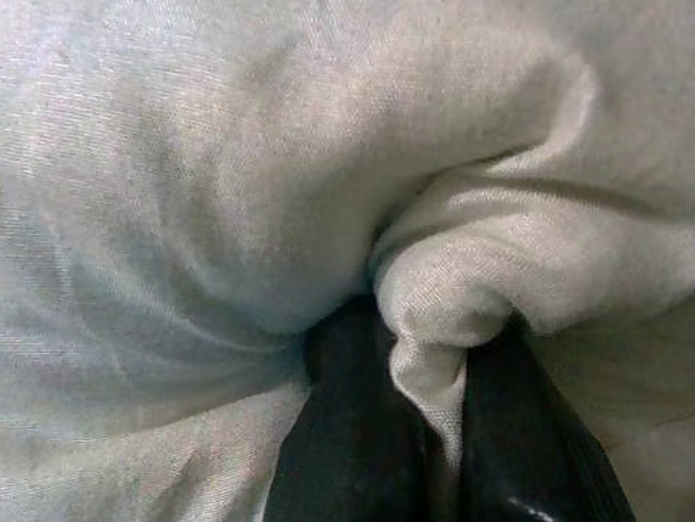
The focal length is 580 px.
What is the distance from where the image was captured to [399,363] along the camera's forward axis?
2.64 inches

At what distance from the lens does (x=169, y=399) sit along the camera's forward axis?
3.53 inches

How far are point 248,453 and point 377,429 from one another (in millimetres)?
34

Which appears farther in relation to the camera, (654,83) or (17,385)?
(17,385)

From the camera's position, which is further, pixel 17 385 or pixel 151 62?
pixel 17 385

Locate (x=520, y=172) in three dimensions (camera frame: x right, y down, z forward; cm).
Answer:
(1.9, -1.0, 6.5)

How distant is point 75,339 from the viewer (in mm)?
80

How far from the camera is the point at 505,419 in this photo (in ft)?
0.207

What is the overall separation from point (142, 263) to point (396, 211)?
0.101 ft

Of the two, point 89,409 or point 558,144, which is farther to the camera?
point 89,409

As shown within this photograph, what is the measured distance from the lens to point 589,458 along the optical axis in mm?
61

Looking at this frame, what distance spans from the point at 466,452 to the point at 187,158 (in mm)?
44

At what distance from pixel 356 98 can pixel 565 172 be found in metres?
0.024

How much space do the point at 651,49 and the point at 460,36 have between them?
0.021 m

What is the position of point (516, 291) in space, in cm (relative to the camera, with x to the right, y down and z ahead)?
(1.9, 0.3, 6.5)

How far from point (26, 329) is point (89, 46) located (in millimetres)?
38

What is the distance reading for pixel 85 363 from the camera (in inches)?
3.27

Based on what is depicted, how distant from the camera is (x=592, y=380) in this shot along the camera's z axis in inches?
3.81

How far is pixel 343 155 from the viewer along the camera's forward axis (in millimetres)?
64

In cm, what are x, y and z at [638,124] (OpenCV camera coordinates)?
(3.1, -1.5, 6.2)

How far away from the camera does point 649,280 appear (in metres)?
0.066
